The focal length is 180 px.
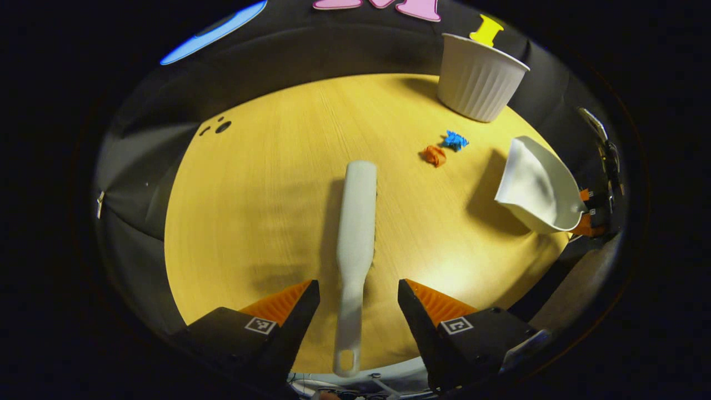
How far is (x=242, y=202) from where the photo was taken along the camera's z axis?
214 mm

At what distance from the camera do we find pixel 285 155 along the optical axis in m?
0.243

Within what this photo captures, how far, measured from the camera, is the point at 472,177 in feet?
0.718

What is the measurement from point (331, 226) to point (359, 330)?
0.421 feet

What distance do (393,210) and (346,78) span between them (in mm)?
412

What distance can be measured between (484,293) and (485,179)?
7.40 inches

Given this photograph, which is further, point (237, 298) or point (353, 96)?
point (353, 96)

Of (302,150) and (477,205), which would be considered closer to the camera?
(477,205)

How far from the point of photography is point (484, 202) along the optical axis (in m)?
0.202

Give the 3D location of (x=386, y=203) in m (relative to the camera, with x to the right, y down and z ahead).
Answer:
(0.037, 0.001, 0.205)

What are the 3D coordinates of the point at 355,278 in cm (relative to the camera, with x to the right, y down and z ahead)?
(0.1, 6.4, 12.3)

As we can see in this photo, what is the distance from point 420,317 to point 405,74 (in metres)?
0.590

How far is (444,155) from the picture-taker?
0.728ft

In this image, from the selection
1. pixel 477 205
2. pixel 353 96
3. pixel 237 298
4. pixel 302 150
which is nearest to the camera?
pixel 237 298

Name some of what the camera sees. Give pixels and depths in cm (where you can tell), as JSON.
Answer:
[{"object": "pale plastic hand broom", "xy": [355, 233], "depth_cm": 13.8}, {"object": "white ribbed plastic bin", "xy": [479, 78]}, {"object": "round yellow wooden desktop", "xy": [261, 194], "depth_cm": 21.7}, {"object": "crumpled blue paper scrap", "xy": [455, 140], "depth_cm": 22.9}, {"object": "crumpled orange paper scrap", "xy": [435, 155], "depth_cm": 21.8}]

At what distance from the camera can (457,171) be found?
22.3 centimetres

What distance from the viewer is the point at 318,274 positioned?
176 mm

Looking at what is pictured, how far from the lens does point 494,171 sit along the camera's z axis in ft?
0.733
